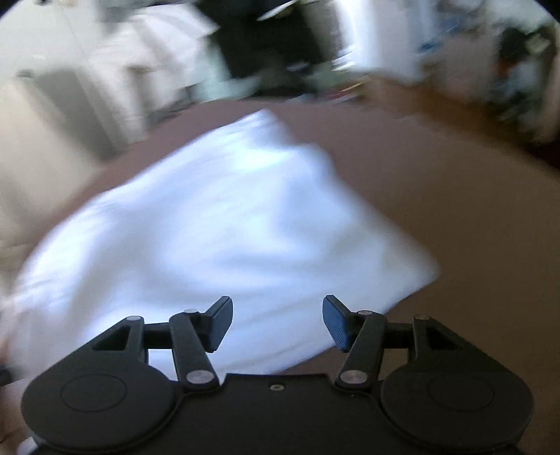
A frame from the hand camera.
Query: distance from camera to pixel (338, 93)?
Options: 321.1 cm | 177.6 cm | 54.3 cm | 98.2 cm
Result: 177.6 cm
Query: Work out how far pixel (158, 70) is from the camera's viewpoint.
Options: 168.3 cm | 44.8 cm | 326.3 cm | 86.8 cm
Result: 86.8 cm
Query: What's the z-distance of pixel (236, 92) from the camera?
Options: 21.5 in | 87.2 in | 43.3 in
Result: 43.3 in
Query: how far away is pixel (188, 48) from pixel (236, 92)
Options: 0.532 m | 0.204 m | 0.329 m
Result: 0.329 m
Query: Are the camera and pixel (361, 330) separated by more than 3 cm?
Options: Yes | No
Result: Yes
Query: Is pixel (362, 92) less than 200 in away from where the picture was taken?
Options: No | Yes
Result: Yes
